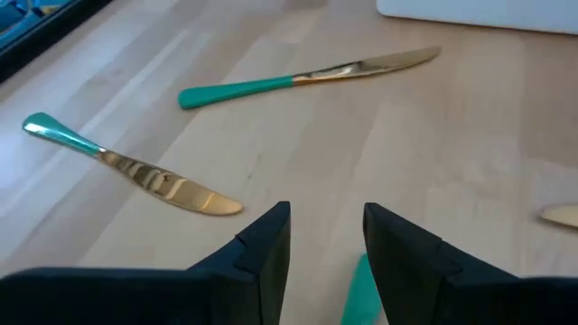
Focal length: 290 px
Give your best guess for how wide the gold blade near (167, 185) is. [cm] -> 2.1 centimeters
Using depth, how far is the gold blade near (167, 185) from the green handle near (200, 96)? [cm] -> 8.6 centimeters
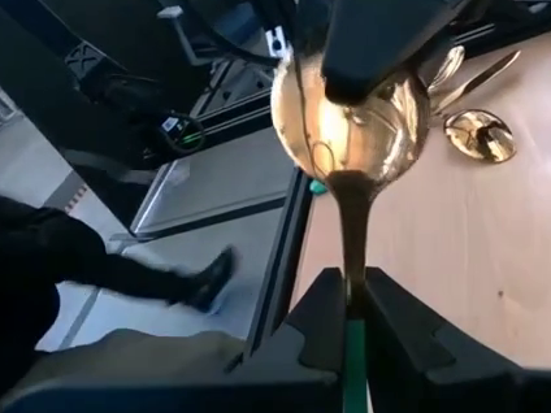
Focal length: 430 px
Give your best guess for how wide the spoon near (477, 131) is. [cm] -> 4.0 centimeters
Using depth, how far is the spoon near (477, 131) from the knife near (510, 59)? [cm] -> 10.9 centimeters
